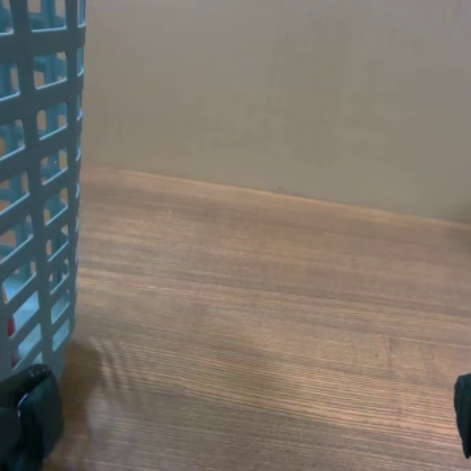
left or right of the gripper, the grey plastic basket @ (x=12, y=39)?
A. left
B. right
A.
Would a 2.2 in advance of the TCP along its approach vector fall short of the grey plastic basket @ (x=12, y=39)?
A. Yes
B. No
A.
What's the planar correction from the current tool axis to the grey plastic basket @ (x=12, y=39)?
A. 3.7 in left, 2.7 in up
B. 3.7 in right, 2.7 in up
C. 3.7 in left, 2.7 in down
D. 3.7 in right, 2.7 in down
A.
